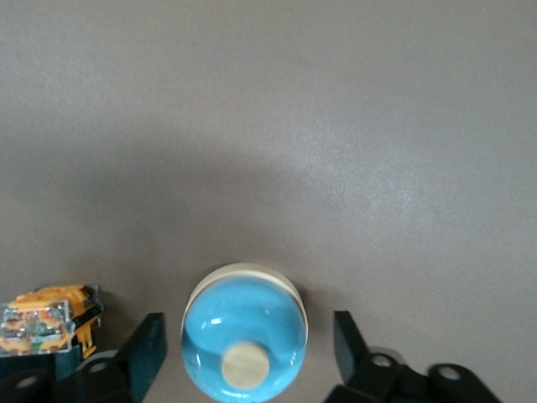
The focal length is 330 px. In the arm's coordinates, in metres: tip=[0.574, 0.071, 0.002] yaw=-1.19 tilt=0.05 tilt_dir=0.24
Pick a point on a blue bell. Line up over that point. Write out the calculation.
Blue bell: pixel (244, 340)
Spot straight below the gripper: (249, 321)
Error right in the picture ≈ -0.001 m
Error up in the picture ≈ 0.004 m
Picture right, in the arm's axes = (cos(yaw), sin(yaw)) = (cos(-1.19), sin(-1.19)) = (0.372, -0.928)
Picture up, in the arm's axes = (-sin(yaw), cos(yaw)) = (0.928, 0.372)
Move = error right · picture right + error up · picture up = -0.001 · (0.372, -0.928) + 0.004 · (0.928, 0.372) = (0.003, 0.002) m
Target = tip + move = (0.574, 0.071) + (0.003, 0.002) = (0.577, 0.073) m
Distance to move = √(0.003² + 0.002²) = 0.004 m
Lined up already (within 0.02 m)? 0.004 < 0.02, so yes
